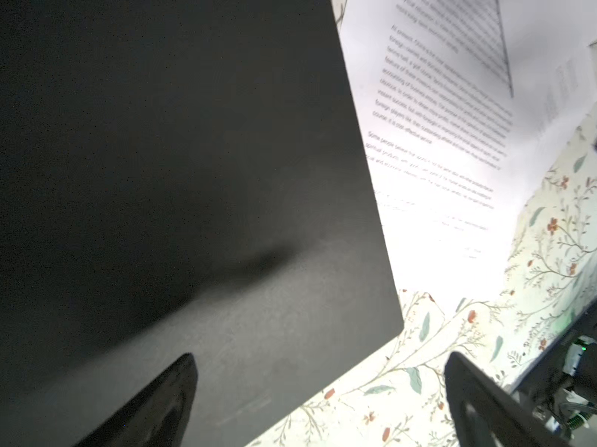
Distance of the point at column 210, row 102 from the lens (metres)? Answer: 0.123
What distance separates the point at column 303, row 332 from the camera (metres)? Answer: 0.154
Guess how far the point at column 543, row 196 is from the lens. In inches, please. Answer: 9.2
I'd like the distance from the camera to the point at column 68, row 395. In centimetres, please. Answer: 11.6
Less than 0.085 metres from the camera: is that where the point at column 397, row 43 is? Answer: nope
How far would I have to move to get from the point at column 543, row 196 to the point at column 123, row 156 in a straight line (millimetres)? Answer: 345
